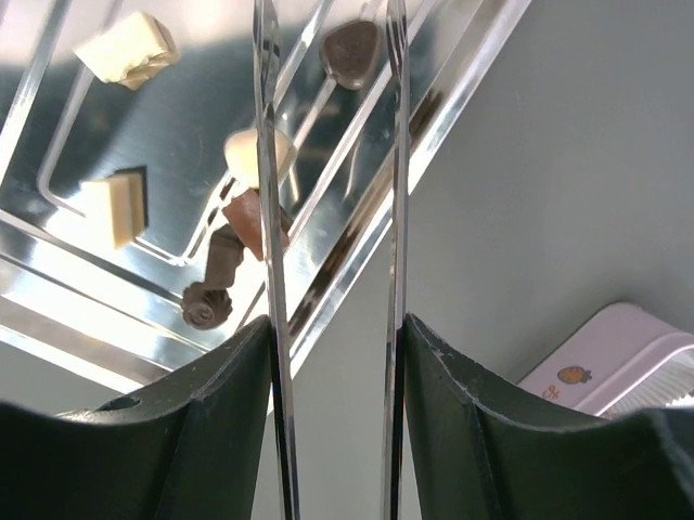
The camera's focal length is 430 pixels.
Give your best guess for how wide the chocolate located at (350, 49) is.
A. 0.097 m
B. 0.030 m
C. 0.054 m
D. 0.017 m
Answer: B
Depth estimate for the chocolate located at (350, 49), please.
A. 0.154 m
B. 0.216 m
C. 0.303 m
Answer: B
